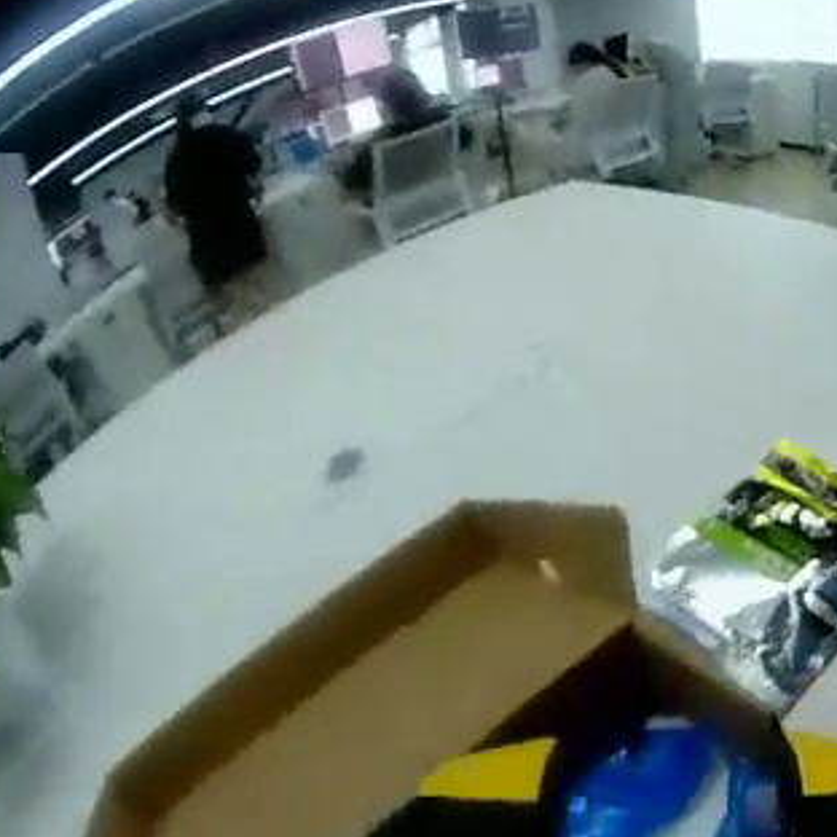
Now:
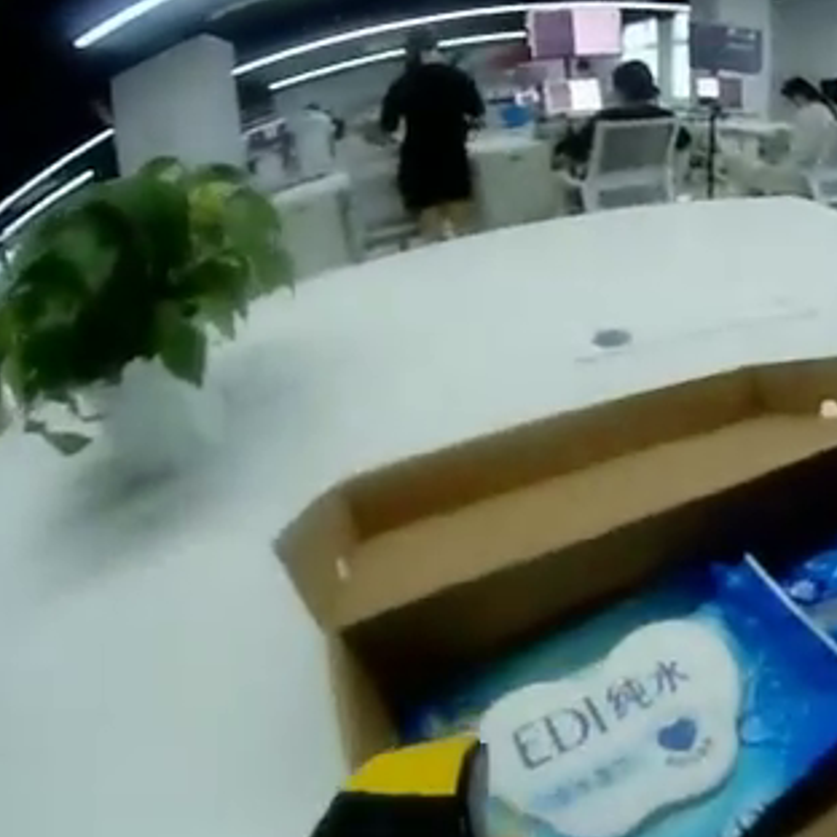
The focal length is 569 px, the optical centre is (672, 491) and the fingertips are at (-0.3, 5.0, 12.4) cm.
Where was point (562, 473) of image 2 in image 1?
[290, 710]
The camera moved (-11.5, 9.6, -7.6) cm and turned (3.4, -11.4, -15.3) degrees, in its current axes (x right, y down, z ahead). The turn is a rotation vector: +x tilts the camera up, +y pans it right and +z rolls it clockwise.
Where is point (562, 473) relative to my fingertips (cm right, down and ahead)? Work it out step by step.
Match in image 1: (290, 710)
Lens distortion: too large to triangulate
Estimated depth ≈ 36.2 cm
Right of the camera ≈ -7.2 cm
Down from the camera ≈ -1.2 cm
Offset = (right, down, depth) - fingertips = (-7.2, -1.2, 36.2) - (-0.3, 5.0, 12.4) = (-6.9, -6.2, 23.8) cm
If I closed now, would that point be between the fingertips? no
